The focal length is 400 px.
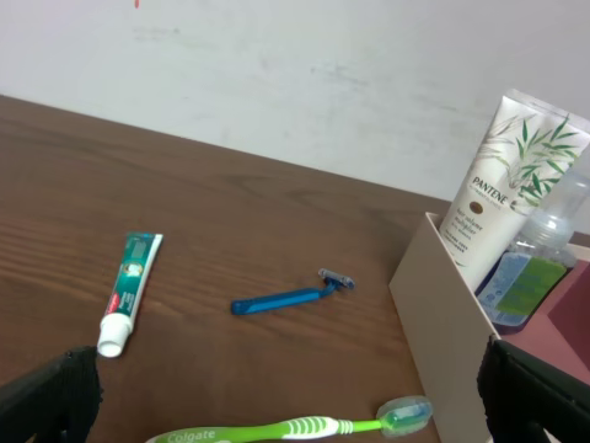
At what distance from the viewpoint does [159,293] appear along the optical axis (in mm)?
326

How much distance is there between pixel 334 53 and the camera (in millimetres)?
536

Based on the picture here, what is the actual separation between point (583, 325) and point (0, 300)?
513 mm

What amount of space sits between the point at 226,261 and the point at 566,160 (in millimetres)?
284

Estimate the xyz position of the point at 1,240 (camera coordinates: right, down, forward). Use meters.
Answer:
(-0.248, 0.016, 0.327)

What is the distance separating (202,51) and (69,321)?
1.295 ft

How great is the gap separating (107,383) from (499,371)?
0.794ft

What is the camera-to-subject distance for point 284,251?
1.383 feet

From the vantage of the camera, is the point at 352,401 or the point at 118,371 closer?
the point at 118,371

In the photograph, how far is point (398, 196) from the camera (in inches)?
24.52

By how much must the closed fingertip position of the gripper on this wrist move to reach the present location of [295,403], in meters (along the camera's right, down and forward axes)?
(0.004, 0.092, 0.181)

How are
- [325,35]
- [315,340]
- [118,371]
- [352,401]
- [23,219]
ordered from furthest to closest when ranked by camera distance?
1. [325,35]
2. [23,219]
3. [315,340]
4. [352,401]
5. [118,371]

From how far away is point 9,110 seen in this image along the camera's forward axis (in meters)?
0.522

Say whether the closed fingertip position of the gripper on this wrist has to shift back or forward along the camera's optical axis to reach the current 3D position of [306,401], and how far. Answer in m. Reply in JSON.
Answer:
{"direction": "forward", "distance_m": 0.184}

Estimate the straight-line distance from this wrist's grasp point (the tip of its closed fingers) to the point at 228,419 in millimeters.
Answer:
187

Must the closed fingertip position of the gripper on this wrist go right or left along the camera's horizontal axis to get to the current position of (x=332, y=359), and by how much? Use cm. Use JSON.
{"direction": "right", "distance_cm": 3.4}

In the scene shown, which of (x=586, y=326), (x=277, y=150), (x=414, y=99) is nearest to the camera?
(x=586, y=326)

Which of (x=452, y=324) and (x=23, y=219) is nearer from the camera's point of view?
(x=452, y=324)

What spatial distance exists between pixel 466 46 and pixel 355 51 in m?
0.146

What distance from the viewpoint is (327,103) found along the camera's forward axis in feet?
1.881

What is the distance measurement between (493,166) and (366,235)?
0.212 meters

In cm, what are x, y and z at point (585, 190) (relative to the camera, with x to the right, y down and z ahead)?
(22.6, -2.4, 31.5)

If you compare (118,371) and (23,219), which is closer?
(118,371)

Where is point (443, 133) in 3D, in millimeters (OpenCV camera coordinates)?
(219, -131, 599)

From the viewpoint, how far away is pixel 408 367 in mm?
332

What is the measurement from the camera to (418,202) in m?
0.624

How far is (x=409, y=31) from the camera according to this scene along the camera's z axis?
0.522 meters
